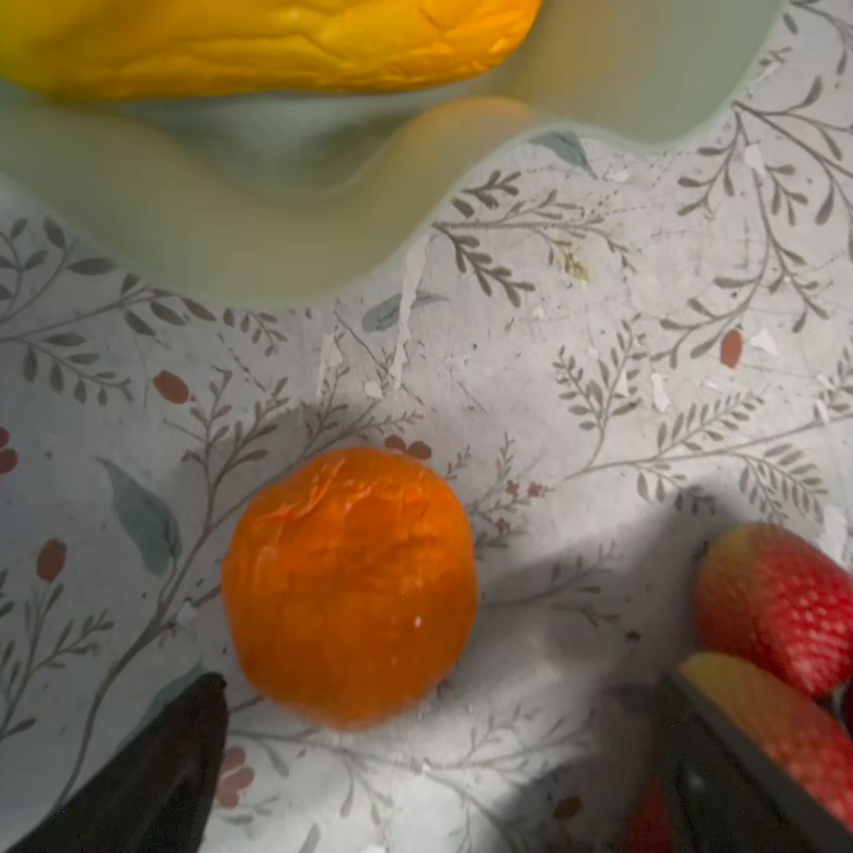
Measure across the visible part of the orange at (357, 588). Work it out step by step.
Physical size ~ 4.8 cm
Edge pixels: (224, 602), (476, 576)
Size in pixels = sqrt((476 - 224)**2 + (602 - 576)**2) = 253 px
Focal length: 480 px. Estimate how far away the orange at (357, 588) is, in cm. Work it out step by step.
Distance from the camera = focal length * physical size / size in pixels = 480 * 4.8 / 253 = 9.1 cm
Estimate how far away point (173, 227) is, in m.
0.071
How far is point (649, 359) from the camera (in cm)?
13.9
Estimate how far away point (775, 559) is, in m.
0.113
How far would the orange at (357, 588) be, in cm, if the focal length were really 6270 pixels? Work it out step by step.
Distance from the camera = focal length * physical size / size in pixels = 6270 * 4.8 / 253 = 119.0 cm
